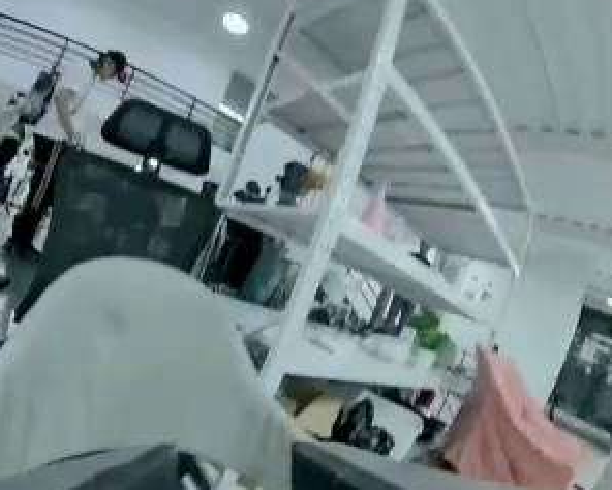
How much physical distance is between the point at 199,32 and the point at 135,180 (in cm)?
690.2

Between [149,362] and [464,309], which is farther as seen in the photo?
[464,309]

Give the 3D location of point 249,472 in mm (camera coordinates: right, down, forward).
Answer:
(-72, 340, 383)

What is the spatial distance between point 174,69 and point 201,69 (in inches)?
24.07

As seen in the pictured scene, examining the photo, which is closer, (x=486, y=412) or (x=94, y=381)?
(x=94, y=381)

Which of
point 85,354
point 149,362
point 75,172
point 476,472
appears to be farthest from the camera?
point 476,472

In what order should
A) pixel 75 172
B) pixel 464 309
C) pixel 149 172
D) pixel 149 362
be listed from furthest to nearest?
pixel 464 309 → pixel 149 172 → pixel 75 172 → pixel 149 362

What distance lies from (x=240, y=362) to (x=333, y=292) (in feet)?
12.30

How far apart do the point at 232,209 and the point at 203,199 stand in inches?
6.73

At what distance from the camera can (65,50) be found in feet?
14.20

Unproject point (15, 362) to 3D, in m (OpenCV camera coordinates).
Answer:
(-0.287, 0.112, 0.208)

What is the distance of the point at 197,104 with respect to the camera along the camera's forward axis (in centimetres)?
629.0

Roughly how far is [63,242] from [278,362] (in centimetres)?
66.9

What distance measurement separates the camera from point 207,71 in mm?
6302

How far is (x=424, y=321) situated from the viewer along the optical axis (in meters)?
1.51

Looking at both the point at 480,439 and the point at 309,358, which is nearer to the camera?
the point at 309,358

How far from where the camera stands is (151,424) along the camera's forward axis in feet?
1.15

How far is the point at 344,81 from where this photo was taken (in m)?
0.91

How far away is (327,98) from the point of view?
2.867ft

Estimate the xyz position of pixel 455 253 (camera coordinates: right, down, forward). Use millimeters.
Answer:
(1115, 40, 2298)

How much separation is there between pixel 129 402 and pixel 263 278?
3886mm

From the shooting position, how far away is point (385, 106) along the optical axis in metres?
0.95

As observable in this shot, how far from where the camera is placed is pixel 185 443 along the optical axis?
1.222 ft
